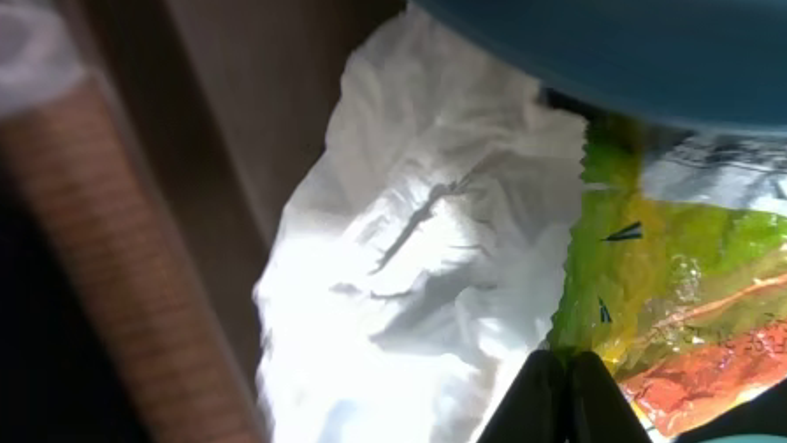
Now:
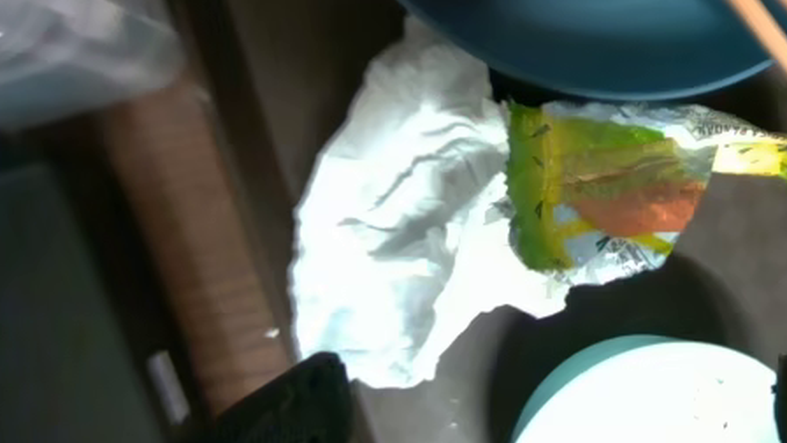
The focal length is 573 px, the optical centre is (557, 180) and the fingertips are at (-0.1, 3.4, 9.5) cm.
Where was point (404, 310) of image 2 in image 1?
[429, 419]
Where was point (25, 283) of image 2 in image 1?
out of view
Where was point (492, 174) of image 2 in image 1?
[547, 221]
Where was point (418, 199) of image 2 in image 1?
[443, 248]
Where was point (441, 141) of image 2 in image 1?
[470, 161]
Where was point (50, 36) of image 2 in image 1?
out of view
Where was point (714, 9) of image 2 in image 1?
out of view
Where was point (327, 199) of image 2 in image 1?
[306, 261]
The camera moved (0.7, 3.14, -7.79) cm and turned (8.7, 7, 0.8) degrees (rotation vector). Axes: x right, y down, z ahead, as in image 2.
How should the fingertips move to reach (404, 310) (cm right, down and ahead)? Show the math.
Same point in image 1: (429, 419)
Lens distortion: small
Without the rotation = (429, 419) rotated by (-8.7, -7, -0.8) degrees = (343, 543)
Shift in y = 543 − 310 = 233 px
Pixels from centre = 543 − 180 = 363 px
Depth = (focal length × move down − pixels from centre × move ahead) / shift = (573 × 3.14 − 363 × (-7.79)) / 233 = (1799.22 − (-2827.77)) / 233 = 4626.99 / 233 = 19.9 cm
Right of the camera = (x − centre x) × depth / focal length = (404 − 557) × 19.9 / 573 = -5.3 cm
Down from the camera = (y − centre y) × depth / focal length = (310 − 180) × 19.9 / 573 = 4.5 cm
From the fingertips = (right, down, depth) − fingertips = (-5.3, 4.5, 19.9) − (-0.1, 3.4, 9.5) = (-5.2, 1.1, 10.4) cm
Would closing now pinch that exact spot? no
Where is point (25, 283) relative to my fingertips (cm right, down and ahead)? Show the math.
Same point in image 1: out of view, so can't triangulate
Depth ≈ 17.4 cm
Right of the camera ≈ -16.4 cm
Down from the camera ≈ 3.2 cm
From the fingertips = (right, down, depth) − fingertips = (-16.4, 3.2, 17.4) − (-0.1, 3.4, 9.5) = (-16.3, -0.2, 7.9) cm
Would closing now pinch that exact spot? no
